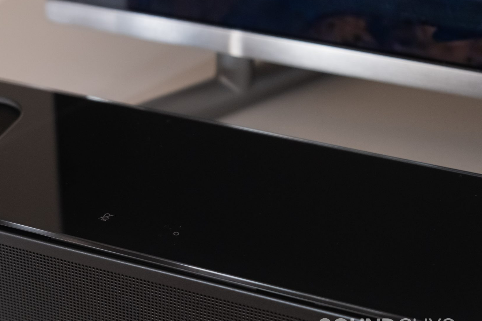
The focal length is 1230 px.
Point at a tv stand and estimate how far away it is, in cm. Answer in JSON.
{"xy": [231, 87], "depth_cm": 89.1}
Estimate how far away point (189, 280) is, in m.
0.643
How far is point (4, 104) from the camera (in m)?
0.789
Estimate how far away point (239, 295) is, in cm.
63.7
